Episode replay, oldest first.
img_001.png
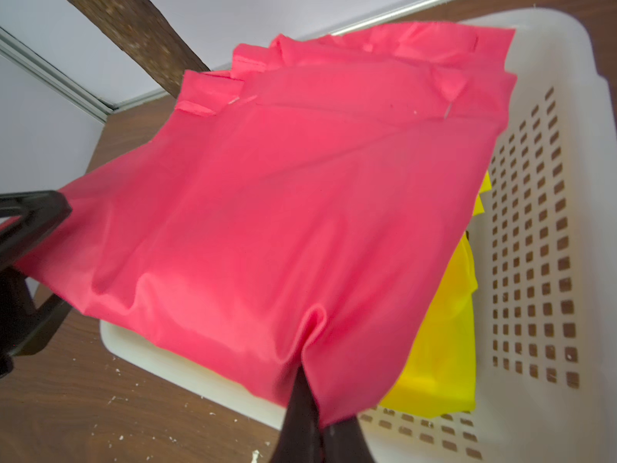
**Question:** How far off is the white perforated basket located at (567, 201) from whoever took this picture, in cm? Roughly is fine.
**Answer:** 14 cm.

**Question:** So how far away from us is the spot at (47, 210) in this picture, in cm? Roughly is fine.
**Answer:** 13 cm.

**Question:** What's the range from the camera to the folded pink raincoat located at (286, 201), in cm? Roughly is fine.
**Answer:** 11 cm.

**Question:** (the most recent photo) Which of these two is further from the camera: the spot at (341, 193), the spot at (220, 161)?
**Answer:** The spot at (220, 161).

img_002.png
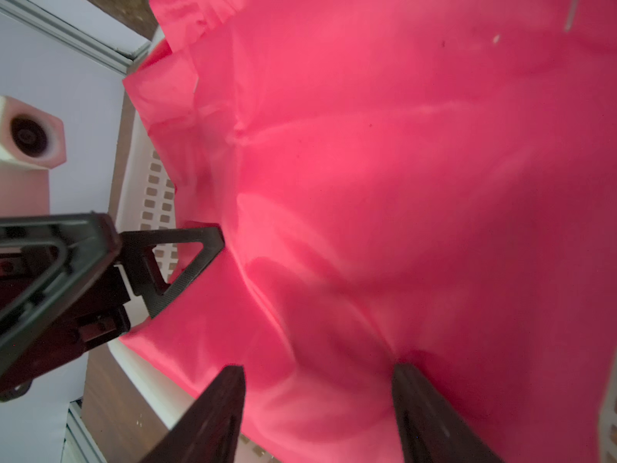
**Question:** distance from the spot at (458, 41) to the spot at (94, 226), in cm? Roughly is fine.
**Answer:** 13 cm.

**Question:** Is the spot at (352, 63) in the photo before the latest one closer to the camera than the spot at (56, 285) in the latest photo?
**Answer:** No.

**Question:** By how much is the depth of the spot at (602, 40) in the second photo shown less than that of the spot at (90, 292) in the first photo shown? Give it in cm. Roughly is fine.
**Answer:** 5 cm.

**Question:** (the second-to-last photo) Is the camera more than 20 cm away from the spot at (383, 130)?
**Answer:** No.

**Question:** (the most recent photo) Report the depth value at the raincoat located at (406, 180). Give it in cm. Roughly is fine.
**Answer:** 9 cm.

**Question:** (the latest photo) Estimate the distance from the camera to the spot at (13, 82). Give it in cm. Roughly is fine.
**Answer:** 50 cm.

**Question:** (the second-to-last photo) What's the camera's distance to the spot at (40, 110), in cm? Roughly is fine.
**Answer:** 56 cm.

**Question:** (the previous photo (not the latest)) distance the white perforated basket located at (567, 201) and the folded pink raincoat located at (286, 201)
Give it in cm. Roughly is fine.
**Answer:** 15 cm.

